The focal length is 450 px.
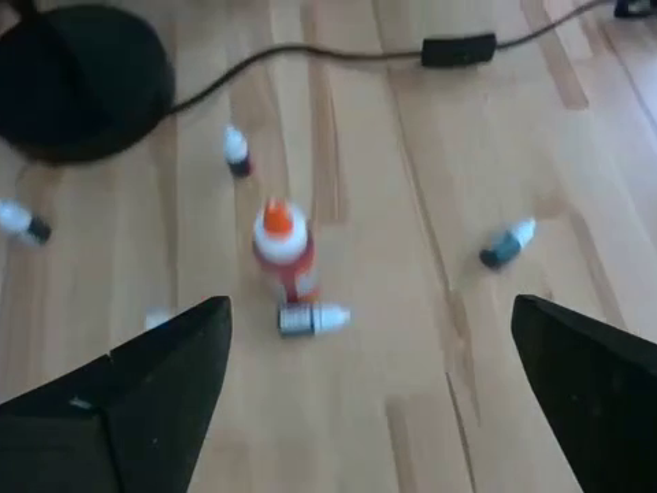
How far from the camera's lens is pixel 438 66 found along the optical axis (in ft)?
1.26

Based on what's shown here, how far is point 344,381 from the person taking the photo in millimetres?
293

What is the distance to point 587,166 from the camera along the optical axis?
35.2 centimetres

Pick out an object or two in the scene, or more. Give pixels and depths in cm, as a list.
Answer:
- upright red-capped bottle (281, 249): 23.0 cm

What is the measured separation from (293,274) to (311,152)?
0.14 metres

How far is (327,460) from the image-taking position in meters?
0.28

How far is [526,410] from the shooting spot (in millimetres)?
283

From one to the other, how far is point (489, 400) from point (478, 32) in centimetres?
32.6

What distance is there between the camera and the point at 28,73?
0.36 m

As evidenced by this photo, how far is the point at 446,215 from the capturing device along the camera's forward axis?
33.7 cm

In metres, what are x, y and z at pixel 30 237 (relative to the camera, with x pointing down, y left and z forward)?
(-0.006, 0.213, 0.323)

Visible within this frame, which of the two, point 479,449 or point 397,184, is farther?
point 397,184

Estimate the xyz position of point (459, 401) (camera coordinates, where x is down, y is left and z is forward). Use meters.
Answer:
(0.101, -0.085, 0.286)

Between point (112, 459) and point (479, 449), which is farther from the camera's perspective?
point (479, 449)

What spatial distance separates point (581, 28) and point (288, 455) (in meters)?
0.45

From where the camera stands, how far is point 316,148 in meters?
0.36

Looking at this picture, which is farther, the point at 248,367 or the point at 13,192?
the point at 13,192

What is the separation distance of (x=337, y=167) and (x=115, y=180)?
0.574ft
